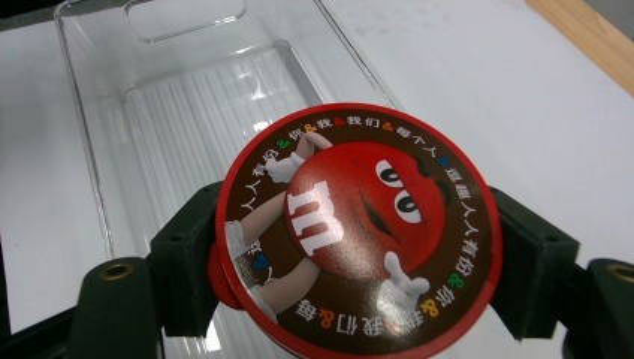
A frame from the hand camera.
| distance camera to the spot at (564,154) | 259 mm |
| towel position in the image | Not in frame |
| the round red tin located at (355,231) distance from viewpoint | 63 mm |
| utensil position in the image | Utensil not found |
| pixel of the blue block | Blue block not visible |
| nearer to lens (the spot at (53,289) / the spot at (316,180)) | The spot at (316,180) |
